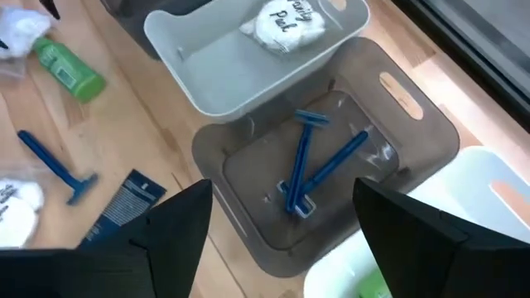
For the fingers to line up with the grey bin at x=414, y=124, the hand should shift 134 millimeters to the right.
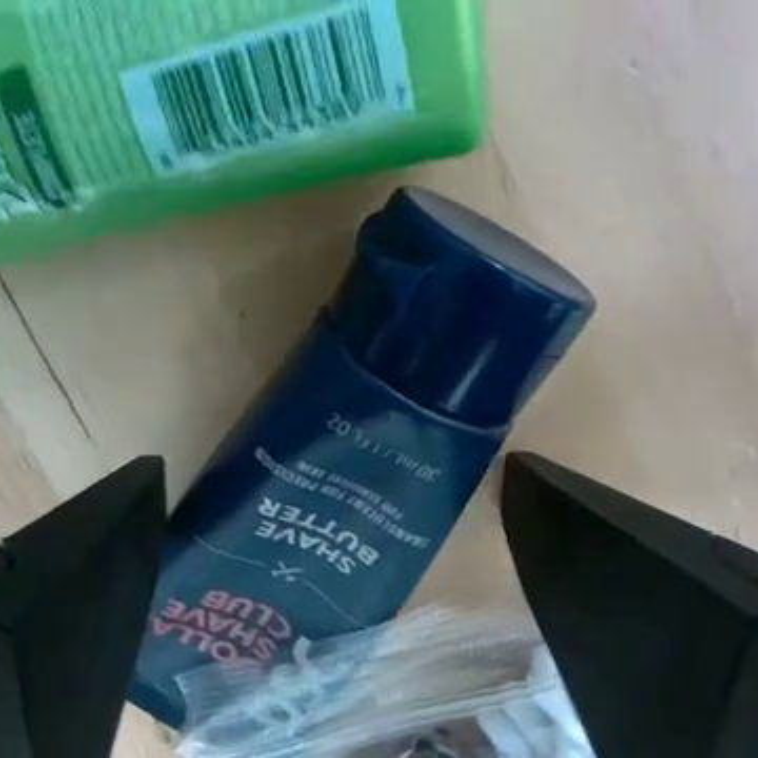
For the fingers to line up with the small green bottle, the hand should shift 28 millimeters to the left.
